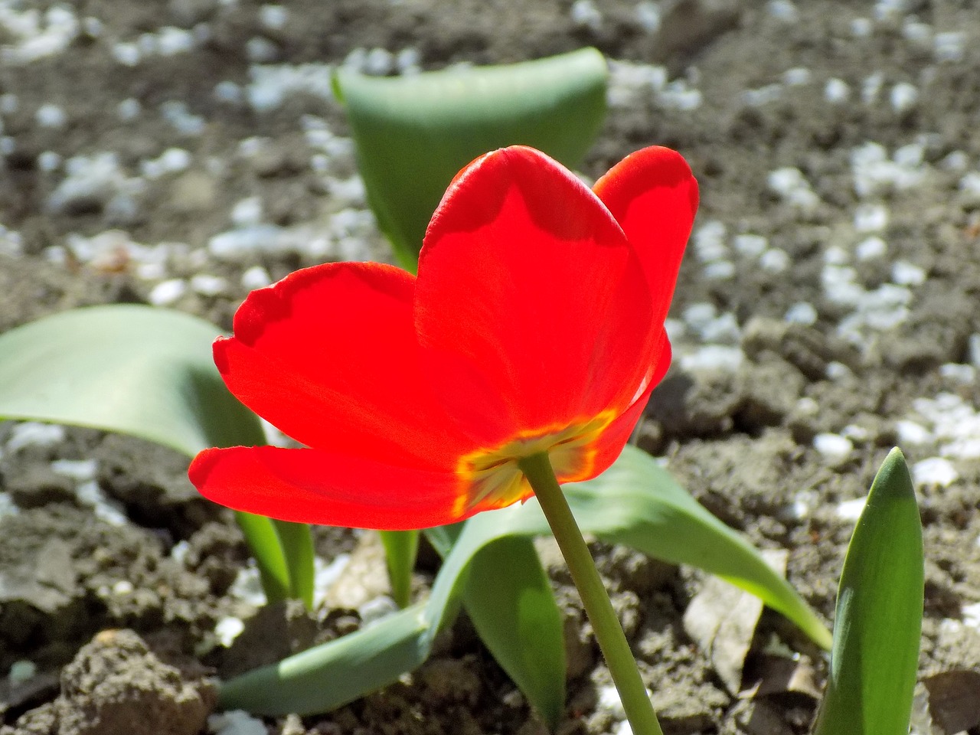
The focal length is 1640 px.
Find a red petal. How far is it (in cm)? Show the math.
Location: (530, 300)
Edges: (504, 150), (551, 426)
Size in pixels = sqrt((551 - 504)^2 + (426 - 150)^2) = 280 px
Physical size: about 4.3 cm
Depth = focal length * physical size / size in pixels = 1640 * 4.3 / 280 = 25.2 cm
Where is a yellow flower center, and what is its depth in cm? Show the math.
Location: (506, 473)
Edges: (457, 499), (613, 416)
Size in pixels = sqrt((613 - 457)^2 + (499 - 416)^2) = 177 px
Physical size: about 3.0 cm
Depth = focal length * physical size / size in pixels = 1640 * 3.0 / 177 = 27.8 cm
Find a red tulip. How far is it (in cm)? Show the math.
Location: (459, 351)
Edges: (209, 496), (695, 210)
Size in pixels = sqrt((695 - 209)^2 + (496 - 210)^2) = 564 px
Physical size: about 8.8 cm
Depth = focal length * physical size / size in pixels = 1640 * 8.8 / 564 = 25.6 cm
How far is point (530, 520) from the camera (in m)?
0.346
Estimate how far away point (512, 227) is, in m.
0.245
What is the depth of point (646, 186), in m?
0.260
